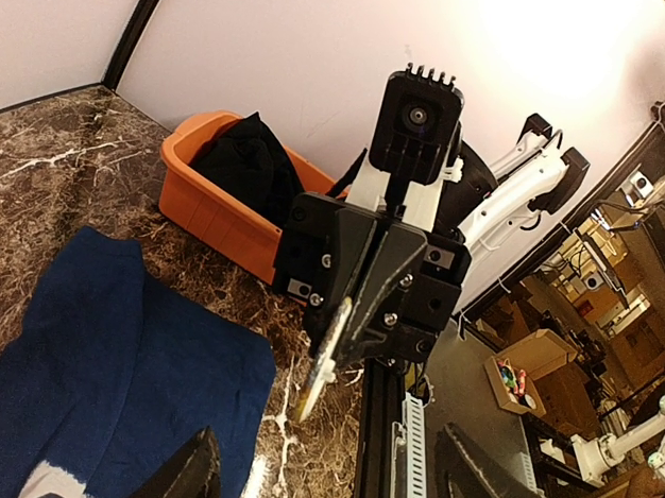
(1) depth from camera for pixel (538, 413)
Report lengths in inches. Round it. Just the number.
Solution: 30
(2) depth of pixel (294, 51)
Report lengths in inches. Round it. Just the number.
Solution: 25
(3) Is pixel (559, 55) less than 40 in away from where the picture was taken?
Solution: yes
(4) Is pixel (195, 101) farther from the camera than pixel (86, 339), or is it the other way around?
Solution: pixel (195, 101)
